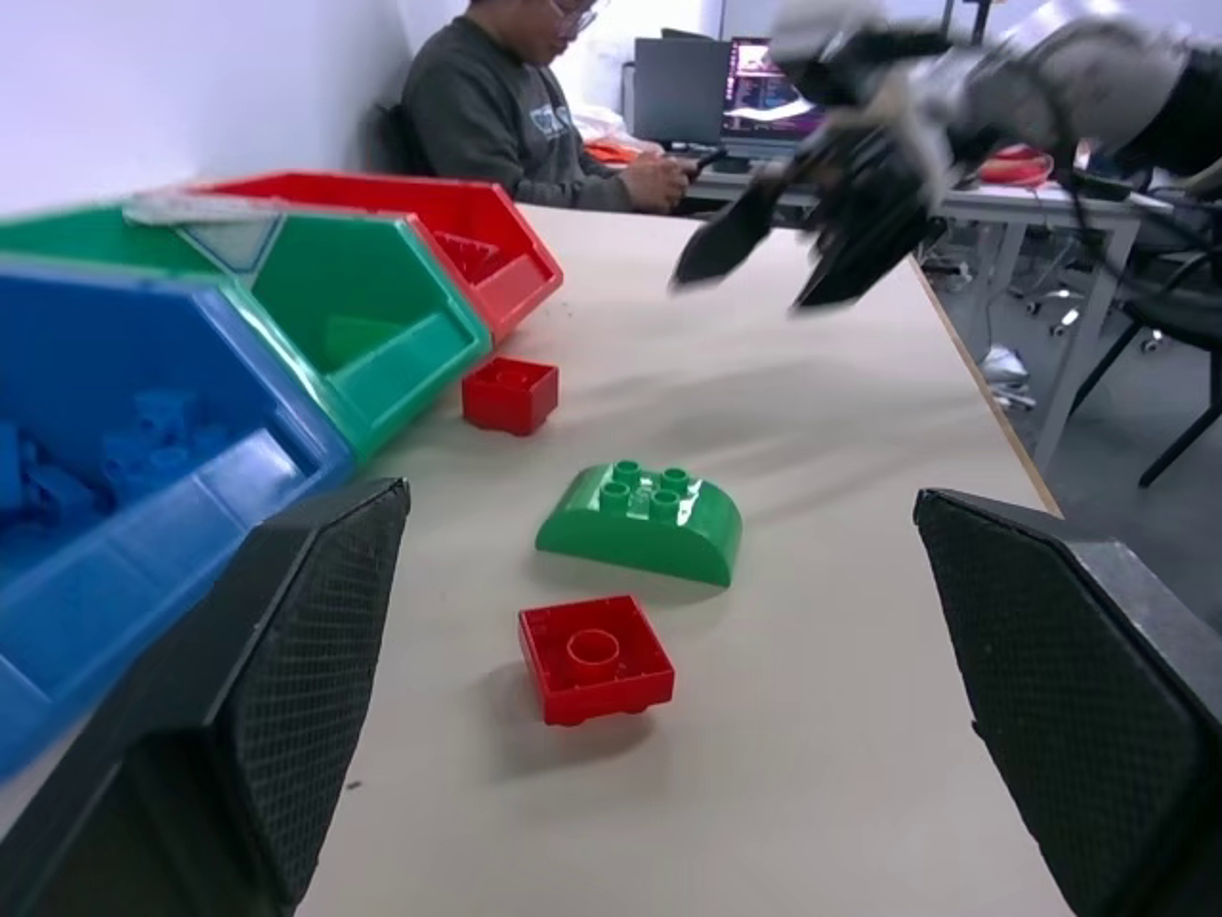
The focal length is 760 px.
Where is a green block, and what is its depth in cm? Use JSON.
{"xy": [673, 524], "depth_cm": 23.4}
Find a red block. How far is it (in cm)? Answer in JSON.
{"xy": [596, 658], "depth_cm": 19.5}
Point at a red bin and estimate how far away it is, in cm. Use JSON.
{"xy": [468, 220], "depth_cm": 44.7}
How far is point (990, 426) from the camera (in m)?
0.350
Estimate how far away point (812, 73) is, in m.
0.344
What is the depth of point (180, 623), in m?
0.064
